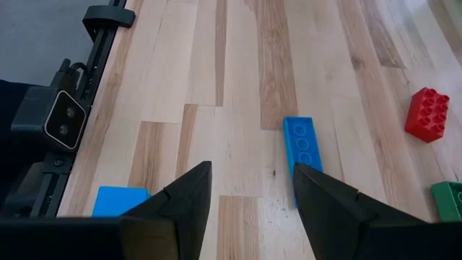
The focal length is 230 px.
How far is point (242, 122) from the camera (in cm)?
26.6
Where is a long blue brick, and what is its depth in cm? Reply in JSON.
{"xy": [303, 147], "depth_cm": 24.9}
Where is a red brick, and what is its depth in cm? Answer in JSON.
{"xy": [426, 113], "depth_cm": 27.8}
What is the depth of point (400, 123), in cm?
29.1
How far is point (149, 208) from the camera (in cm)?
6.3
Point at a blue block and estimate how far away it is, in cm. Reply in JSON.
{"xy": [119, 201], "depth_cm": 18.6}
